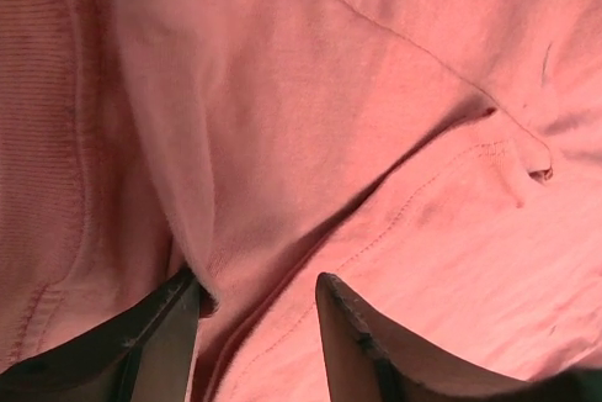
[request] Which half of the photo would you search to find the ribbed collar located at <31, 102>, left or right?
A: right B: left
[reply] B: left
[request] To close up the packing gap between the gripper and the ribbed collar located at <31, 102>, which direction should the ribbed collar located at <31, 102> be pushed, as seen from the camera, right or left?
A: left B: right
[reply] B: right
